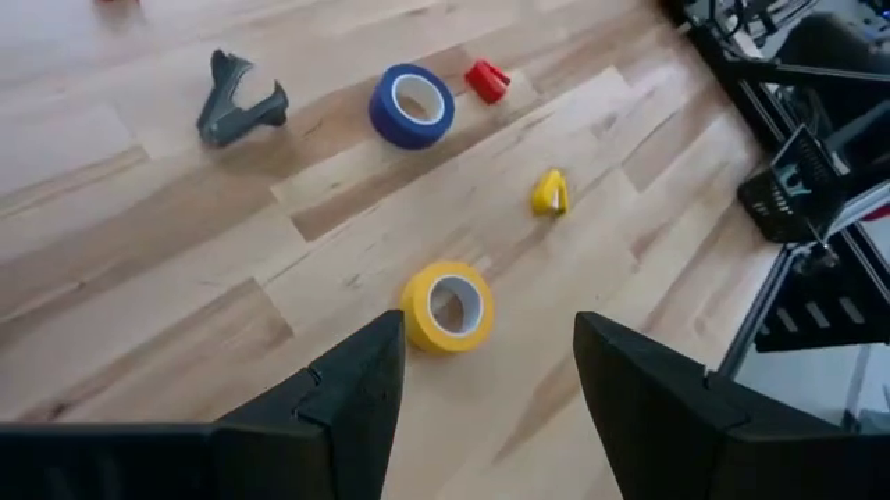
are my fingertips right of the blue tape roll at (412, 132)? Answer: yes
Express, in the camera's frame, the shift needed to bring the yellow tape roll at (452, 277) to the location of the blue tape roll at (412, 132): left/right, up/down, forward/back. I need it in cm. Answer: left: 3.0, up: 10.8, forward: 2.3
